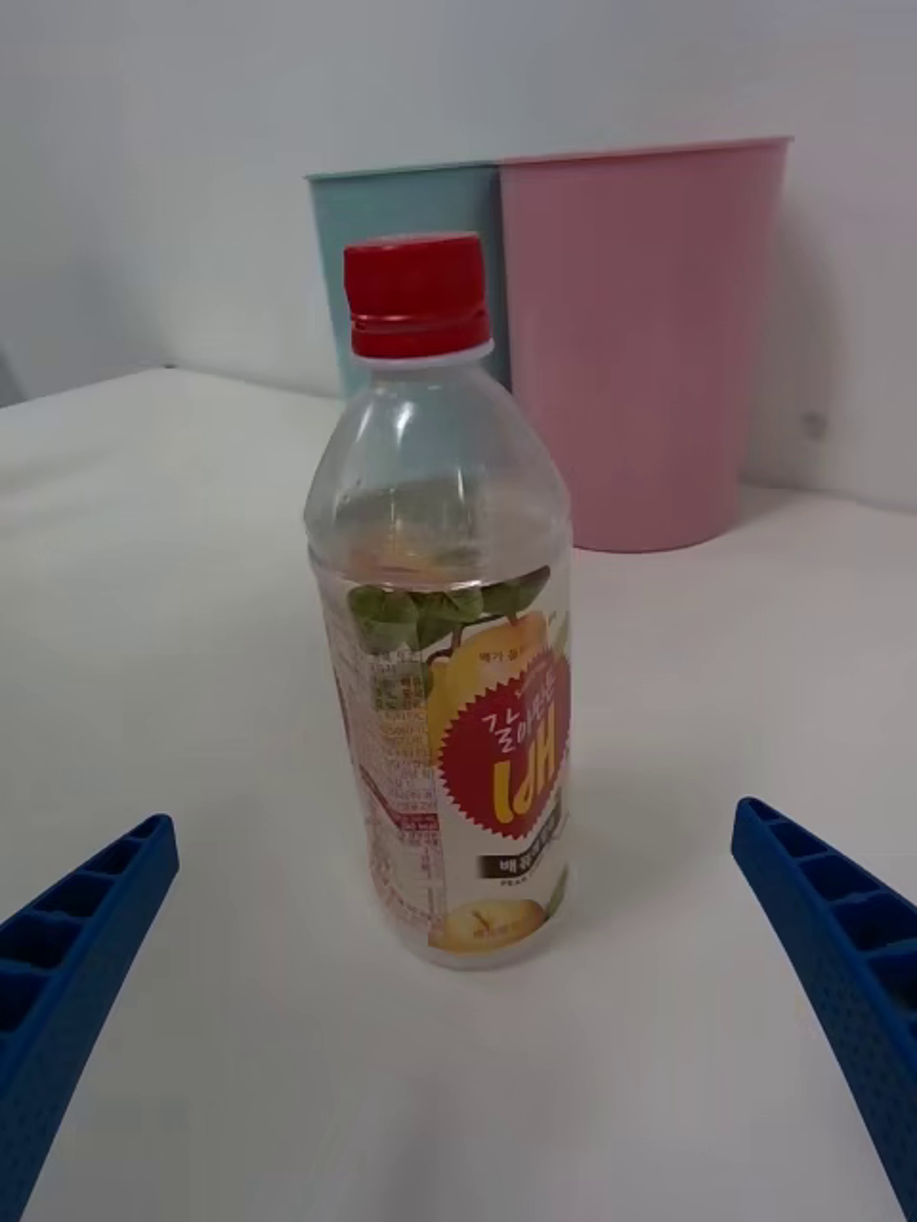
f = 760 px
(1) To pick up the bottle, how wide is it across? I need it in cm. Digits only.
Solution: 6.1
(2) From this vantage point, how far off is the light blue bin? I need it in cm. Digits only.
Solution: 47.9
